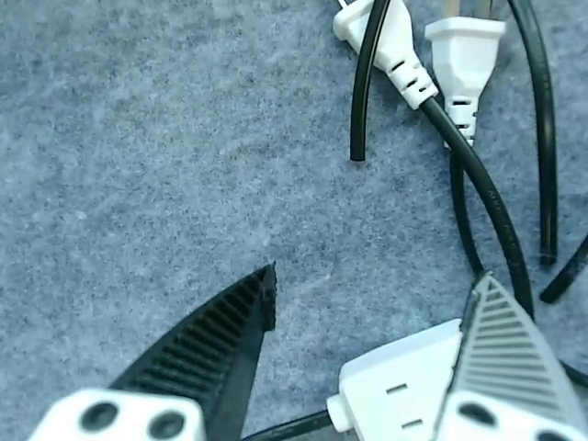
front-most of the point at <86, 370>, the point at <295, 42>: the point at <295, 42>
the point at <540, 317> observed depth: 14.1cm
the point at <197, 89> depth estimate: 15.5cm
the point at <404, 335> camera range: 14.9cm
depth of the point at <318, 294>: 15.3cm
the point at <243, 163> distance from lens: 15.4cm
